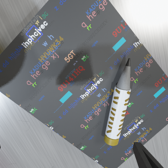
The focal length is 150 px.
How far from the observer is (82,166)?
200mm

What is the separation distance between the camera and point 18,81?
0.416ft

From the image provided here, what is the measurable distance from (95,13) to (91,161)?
0.179 meters

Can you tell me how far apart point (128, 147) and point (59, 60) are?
125 millimetres

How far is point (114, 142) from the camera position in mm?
147

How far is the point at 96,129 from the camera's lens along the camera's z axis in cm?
15.6

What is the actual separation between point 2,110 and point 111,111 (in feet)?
0.375

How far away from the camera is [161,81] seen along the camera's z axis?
0.498ft

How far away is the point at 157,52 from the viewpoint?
169 millimetres

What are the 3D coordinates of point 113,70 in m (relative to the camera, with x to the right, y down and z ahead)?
(0.028, -0.013, 0.139)

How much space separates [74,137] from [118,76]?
0.251ft

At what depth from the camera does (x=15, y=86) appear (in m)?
0.127

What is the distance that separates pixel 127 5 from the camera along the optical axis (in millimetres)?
148

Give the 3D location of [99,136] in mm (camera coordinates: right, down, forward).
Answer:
(16, 56, 159)
